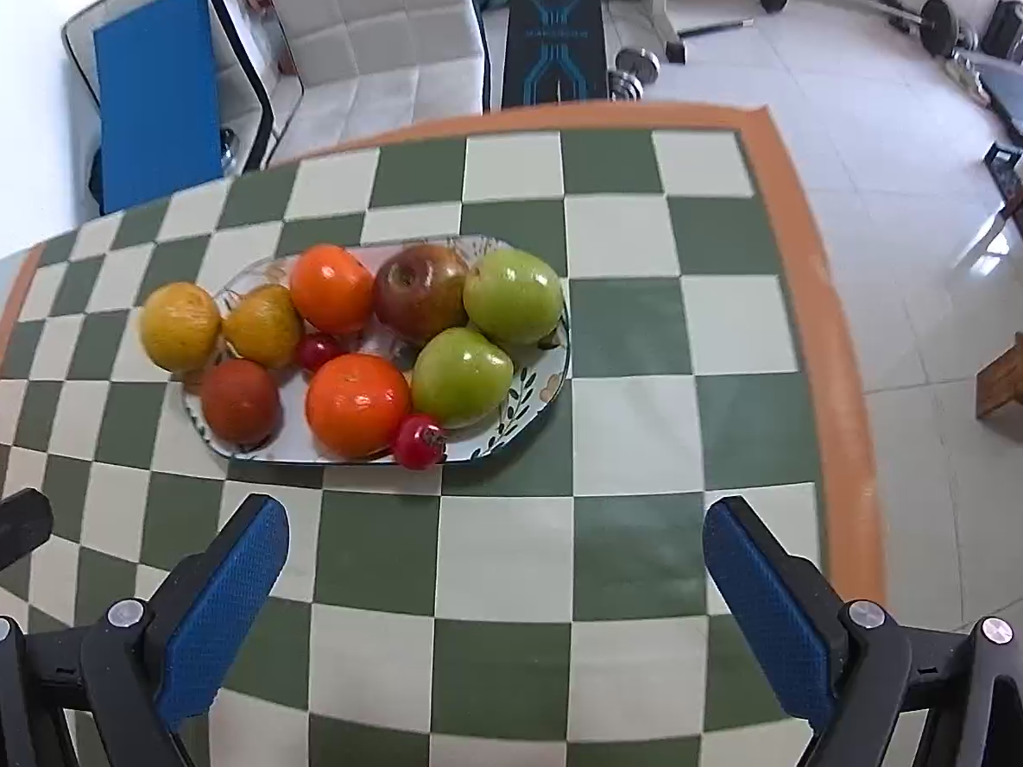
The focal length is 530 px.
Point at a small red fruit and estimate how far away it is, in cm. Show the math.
Location: (418, 444)
Endpoints: (405, 418), (429, 467)
Size in pixels = √((429 − 405)² + (467 − 418)²) = 55 px
Real size ≈ 2.9 cm
Distance = focal length × real size / size in pixels = 530 × 2.9 / 55 = 27.9 cm
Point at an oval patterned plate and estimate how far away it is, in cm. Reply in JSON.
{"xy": [542, 367], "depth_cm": 32.1}
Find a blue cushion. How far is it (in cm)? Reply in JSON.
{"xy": [159, 97], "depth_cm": 80.2}
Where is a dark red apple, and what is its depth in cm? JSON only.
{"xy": [418, 292], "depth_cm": 30.6}
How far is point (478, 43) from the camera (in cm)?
92.8
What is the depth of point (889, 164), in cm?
123.4
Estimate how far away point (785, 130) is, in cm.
132.4
